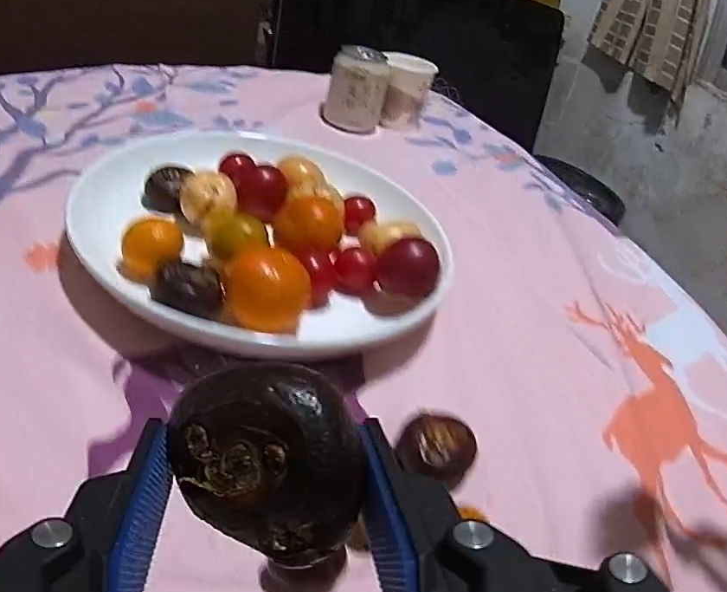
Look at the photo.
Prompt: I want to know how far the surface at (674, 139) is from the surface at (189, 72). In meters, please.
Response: Roughly 1.441 metres.

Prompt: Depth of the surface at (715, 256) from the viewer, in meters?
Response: 1.332 metres, roughly.

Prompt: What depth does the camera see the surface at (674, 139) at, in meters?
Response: About 1.395 metres from the camera.

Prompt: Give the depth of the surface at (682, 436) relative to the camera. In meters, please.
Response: I'd estimate 0.331 metres.

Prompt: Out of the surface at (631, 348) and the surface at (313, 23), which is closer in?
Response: The surface at (631, 348) is closer to the camera.

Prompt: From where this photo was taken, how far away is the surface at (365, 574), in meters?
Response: Roughly 0.206 metres.

